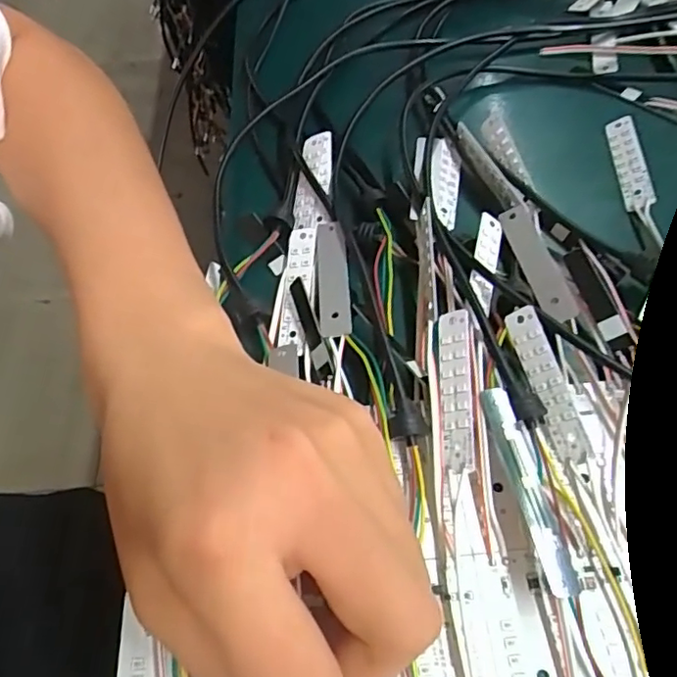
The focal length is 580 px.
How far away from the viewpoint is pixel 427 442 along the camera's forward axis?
0.208 metres

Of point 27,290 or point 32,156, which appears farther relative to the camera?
point 27,290

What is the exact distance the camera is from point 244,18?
371 mm

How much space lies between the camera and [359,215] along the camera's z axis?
0.261 meters

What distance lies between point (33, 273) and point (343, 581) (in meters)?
1.204

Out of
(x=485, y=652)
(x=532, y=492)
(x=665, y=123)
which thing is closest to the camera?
(x=485, y=652)

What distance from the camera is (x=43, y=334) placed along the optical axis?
1157mm

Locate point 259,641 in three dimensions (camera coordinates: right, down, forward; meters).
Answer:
(-0.017, 0.063, 0.120)

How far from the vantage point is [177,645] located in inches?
5.89

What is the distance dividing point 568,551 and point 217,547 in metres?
0.126

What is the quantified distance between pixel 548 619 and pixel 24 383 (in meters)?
1.180

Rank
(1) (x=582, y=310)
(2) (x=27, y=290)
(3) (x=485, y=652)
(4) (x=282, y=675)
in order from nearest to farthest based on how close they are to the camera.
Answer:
(4) (x=282, y=675)
(3) (x=485, y=652)
(1) (x=582, y=310)
(2) (x=27, y=290)

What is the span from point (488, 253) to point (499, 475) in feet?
0.314

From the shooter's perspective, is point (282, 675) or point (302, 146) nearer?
point (282, 675)

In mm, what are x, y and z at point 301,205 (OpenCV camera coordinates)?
(-17, -62, 268)

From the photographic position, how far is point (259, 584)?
121 mm

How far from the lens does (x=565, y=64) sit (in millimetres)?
324

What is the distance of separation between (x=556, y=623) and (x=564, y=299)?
11.8 centimetres

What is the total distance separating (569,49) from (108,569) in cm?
38.2

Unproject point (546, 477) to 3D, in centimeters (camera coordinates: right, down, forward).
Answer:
(7.2, 4.8, 19.9)

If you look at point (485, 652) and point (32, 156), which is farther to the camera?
point (32, 156)

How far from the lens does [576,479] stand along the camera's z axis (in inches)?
7.82

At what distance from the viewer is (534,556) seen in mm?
188
